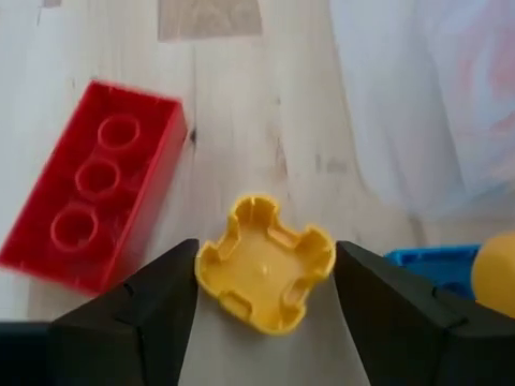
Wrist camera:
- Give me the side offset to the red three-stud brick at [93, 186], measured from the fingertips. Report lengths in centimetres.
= left 5.4
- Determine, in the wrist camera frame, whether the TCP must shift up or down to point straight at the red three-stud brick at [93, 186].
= up
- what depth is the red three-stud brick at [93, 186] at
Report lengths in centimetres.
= 10.6
